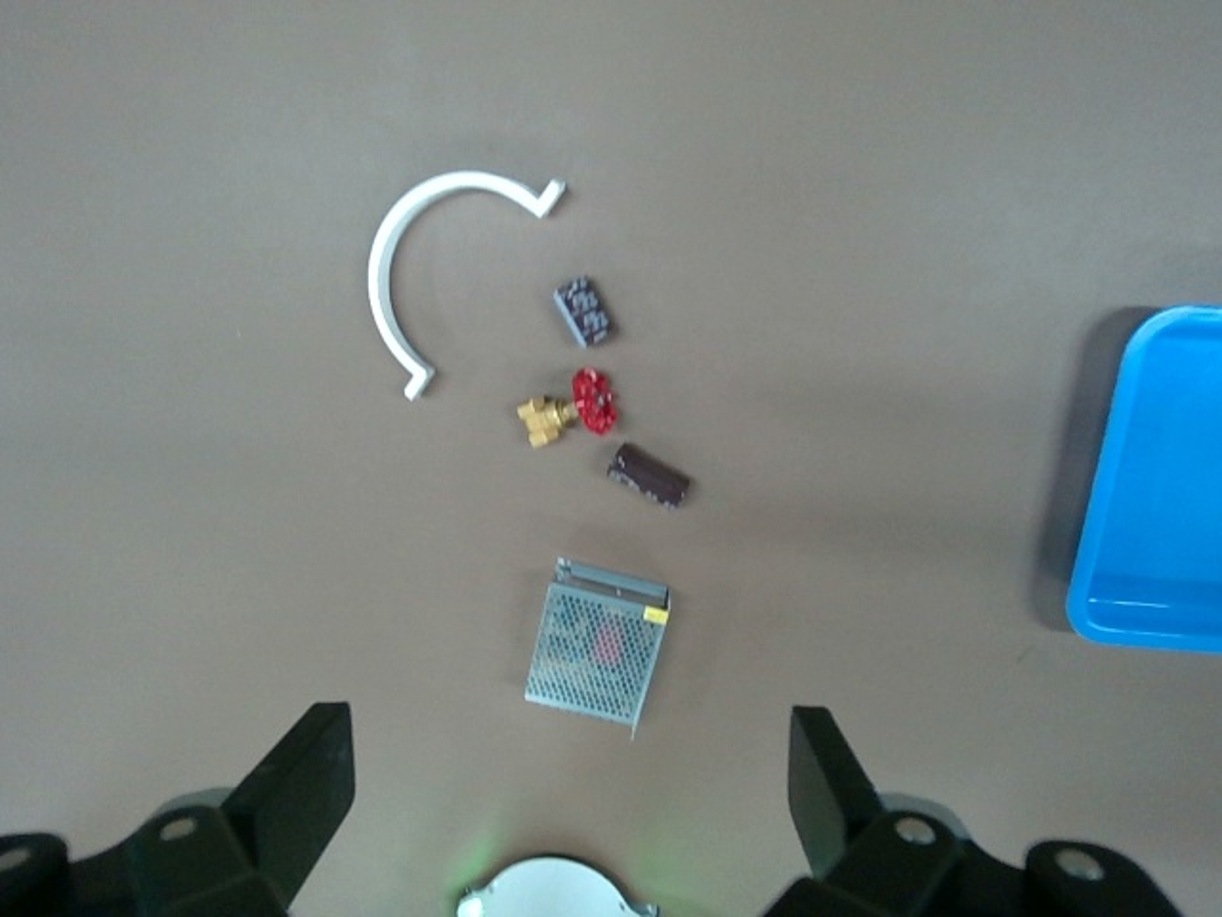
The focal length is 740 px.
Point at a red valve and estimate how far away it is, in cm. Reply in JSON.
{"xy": [592, 386], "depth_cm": 55.7}
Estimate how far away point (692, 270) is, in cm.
56.3
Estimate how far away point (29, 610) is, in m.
0.68
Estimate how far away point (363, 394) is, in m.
0.61
